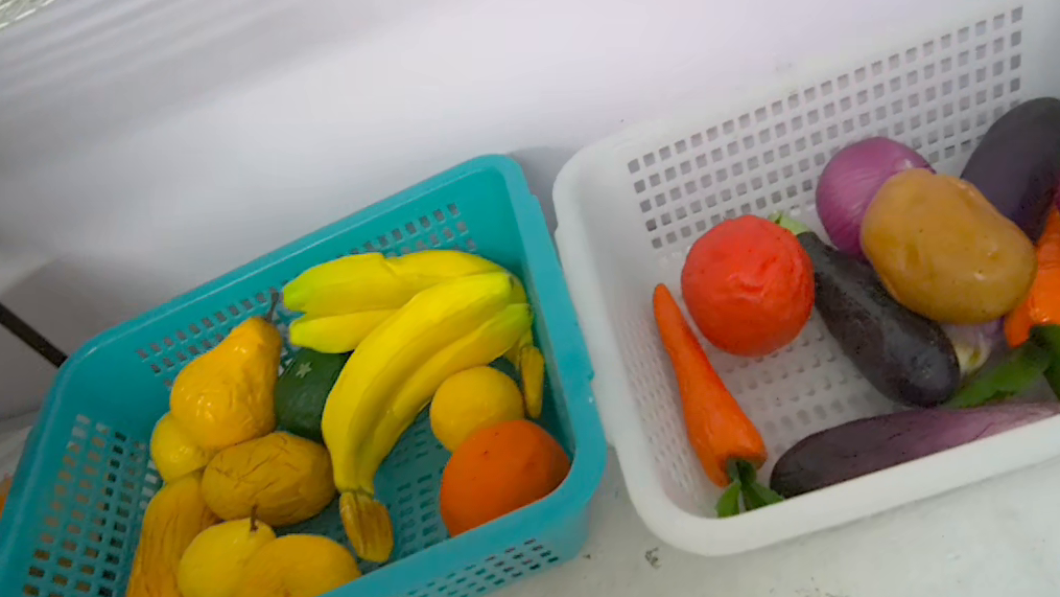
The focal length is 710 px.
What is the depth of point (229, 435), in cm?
46.2
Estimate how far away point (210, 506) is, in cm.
44.7
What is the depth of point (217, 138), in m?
0.489
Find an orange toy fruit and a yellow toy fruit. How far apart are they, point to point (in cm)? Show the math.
Orange toy fruit: pixel (505, 464), depth: about 36.2 cm
Yellow toy fruit: pixel (297, 565), depth: about 38.2 cm
Offset across the image: about 12.7 cm
Depth offset = 38.2 - 36.2 = 2.0 cm
Total distance = sqrt(offset across the image^2 + depth offset^2) = sqrt(12.7^2 + 2.0^2) = 12.9 cm
